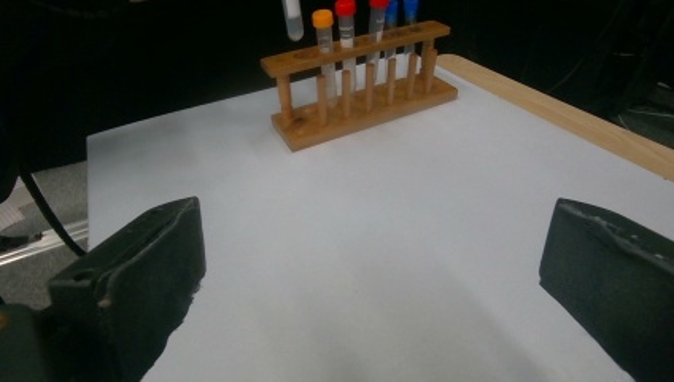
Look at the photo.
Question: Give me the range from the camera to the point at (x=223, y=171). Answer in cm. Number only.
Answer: 36.9

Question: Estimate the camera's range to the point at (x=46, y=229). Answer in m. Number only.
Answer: 1.203

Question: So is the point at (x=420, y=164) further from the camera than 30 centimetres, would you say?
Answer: yes

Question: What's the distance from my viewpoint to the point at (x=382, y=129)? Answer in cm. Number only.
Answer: 41.5

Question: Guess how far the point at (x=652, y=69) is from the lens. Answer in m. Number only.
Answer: 1.255

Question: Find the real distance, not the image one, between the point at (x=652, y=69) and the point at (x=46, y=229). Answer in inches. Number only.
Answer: 88.6

